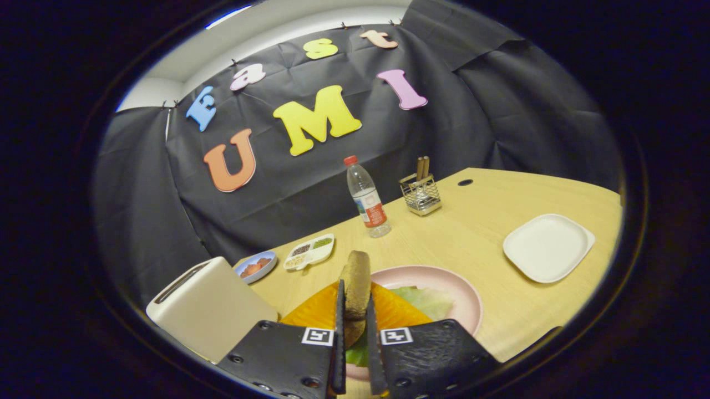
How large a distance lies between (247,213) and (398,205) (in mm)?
701

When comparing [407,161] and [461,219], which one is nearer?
[461,219]

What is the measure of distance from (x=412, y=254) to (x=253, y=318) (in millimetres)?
304

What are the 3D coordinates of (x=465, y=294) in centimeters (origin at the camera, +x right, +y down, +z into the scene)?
(11.9, 12.0, 14.9)

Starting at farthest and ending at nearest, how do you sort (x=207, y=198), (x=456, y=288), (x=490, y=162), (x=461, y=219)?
(x=490, y=162)
(x=207, y=198)
(x=461, y=219)
(x=456, y=288)

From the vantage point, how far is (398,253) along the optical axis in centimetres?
34.0

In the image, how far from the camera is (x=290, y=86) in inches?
26.43

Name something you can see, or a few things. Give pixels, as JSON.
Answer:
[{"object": "white square tray", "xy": [548, 246]}, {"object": "leafy greens", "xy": [427, 300]}, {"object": "small blue dish", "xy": [256, 266]}, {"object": "wooden table", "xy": [488, 321]}, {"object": "wire utensil holder", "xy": [421, 194]}, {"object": "water bottle", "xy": [367, 198]}]

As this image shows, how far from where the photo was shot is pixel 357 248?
431 mm

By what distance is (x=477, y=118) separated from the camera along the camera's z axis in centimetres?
73.5

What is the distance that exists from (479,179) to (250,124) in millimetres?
1062

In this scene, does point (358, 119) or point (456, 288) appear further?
point (358, 119)

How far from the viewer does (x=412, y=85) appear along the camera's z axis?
0.713m

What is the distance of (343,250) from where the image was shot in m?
0.445

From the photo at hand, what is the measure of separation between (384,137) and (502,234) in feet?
2.265

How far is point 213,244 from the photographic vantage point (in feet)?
2.284

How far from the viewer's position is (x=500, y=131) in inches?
26.72

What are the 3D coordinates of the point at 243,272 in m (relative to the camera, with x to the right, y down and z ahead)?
(-0.402, 0.276, 0.467)
